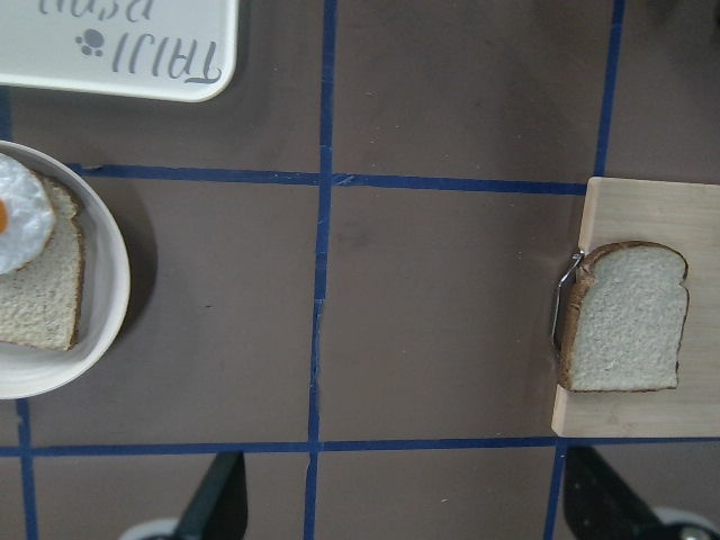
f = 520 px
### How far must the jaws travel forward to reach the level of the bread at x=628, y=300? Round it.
29 cm from the fingertips.

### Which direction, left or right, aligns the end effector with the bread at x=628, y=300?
Right, I think.

